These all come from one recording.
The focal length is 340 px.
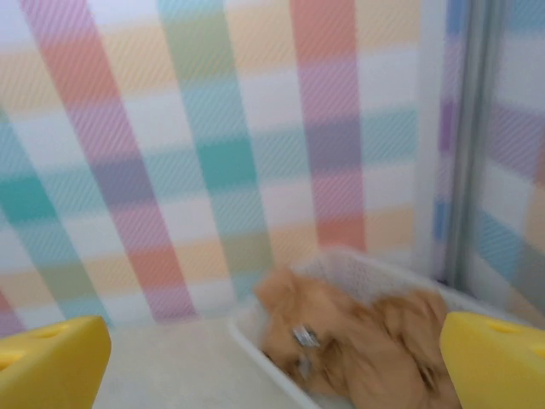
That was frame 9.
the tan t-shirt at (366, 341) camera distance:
0.444 meters.
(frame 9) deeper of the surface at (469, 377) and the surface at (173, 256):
The surface at (173, 256).
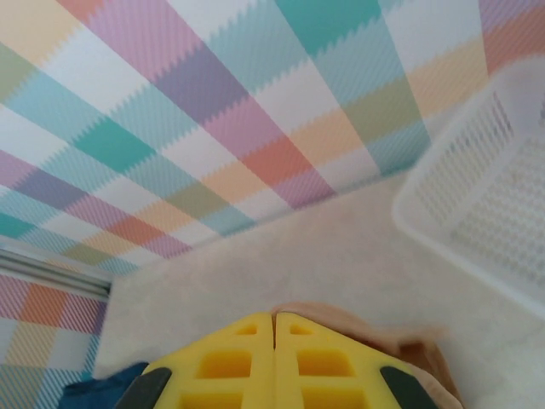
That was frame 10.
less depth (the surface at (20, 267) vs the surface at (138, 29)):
The surface at (138, 29).
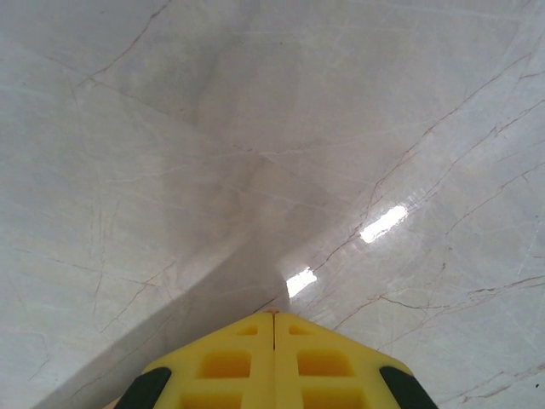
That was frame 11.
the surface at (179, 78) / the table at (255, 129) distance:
0.024 meters.
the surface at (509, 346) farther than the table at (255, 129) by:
0.037 meters.
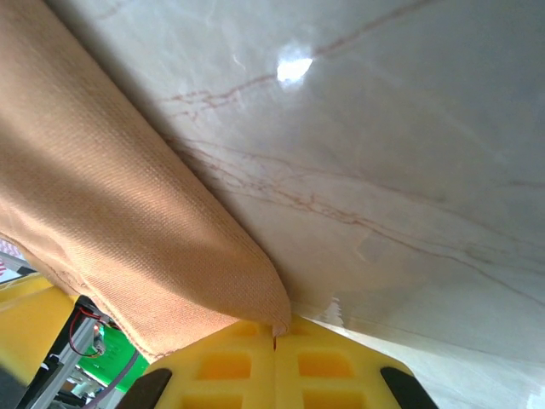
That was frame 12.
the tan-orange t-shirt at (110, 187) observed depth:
0.072 meters.
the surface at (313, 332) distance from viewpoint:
0.077 meters.
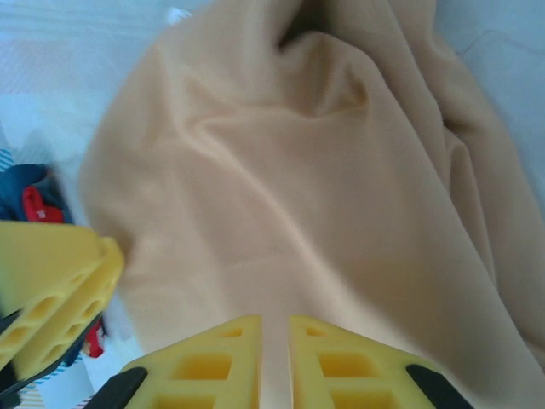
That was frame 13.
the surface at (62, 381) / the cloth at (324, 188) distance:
0.769 meters.
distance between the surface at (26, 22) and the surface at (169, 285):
0.299 meters.
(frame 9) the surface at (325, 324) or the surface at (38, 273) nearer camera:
The surface at (325, 324).
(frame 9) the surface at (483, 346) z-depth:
0.076 meters.
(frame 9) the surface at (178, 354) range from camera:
0.592 meters.
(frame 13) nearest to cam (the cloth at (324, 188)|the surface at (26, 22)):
The cloth at (324, 188).
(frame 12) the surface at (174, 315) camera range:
0.102 meters.
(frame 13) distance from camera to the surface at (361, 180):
0.112 meters.
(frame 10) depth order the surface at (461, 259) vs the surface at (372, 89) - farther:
The surface at (372, 89).
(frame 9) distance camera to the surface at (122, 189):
0.556 meters.
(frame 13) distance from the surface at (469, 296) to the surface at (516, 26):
0.071 meters.
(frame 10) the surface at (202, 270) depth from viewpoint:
0.706 meters.
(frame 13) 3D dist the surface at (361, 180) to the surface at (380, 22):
0.047 meters.
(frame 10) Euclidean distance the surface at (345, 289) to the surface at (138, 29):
0.436 meters.
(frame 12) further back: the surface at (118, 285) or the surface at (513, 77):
The surface at (118, 285).
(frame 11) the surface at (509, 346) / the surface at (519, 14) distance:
0.119 meters.
